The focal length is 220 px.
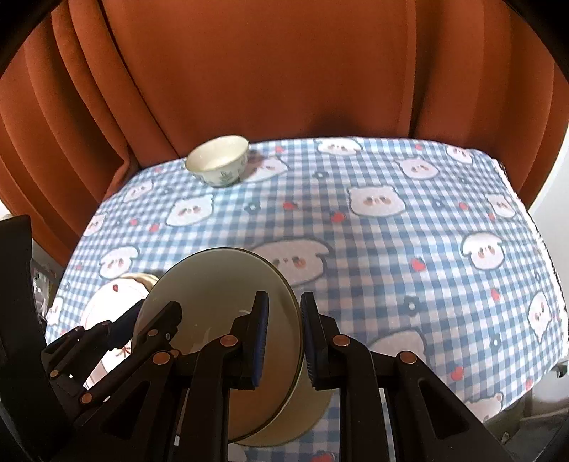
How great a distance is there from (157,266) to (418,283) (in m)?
0.395

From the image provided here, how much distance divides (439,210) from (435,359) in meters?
0.255

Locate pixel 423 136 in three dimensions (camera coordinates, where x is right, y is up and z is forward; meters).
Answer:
(0.359, 0.276, 0.426)

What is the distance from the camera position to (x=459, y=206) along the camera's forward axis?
313 millimetres

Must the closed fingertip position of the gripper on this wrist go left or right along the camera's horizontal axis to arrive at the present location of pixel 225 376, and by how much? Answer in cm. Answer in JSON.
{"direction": "left", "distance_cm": 2.0}

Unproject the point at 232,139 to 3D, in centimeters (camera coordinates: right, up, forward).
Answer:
(-10.1, 21.0, 39.9)

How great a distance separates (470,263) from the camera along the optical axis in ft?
0.811

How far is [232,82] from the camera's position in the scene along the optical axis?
355mm

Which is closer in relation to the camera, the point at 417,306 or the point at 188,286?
the point at 188,286

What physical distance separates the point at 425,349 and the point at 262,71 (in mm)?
533

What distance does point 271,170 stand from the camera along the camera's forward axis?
0.425 metres

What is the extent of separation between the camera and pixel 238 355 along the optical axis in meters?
0.073

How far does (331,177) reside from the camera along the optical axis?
1.277 feet

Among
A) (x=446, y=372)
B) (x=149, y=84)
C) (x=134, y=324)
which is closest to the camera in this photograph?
(x=134, y=324)

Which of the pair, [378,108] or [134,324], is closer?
[134,324]

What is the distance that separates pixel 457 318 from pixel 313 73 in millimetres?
487

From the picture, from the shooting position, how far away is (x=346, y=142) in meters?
0.451

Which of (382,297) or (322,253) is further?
(322,253)

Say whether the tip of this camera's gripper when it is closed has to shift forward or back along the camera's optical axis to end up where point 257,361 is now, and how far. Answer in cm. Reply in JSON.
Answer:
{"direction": "back", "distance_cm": 5.9}

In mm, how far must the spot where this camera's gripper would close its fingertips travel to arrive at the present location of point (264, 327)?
42

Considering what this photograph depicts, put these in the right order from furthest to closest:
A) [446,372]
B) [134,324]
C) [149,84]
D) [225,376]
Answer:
[149,84] → [446,372] → [134,324] → [225,376]

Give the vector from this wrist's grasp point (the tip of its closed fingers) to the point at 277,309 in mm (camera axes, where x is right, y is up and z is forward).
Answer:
(-4, 2, -18)

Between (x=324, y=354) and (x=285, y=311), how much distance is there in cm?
3.9

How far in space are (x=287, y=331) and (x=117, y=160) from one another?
2.447 ft

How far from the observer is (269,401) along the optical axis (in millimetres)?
88

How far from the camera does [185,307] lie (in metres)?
0.135

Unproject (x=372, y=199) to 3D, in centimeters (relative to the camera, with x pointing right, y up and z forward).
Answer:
(15.2, 7.5, 34.6)
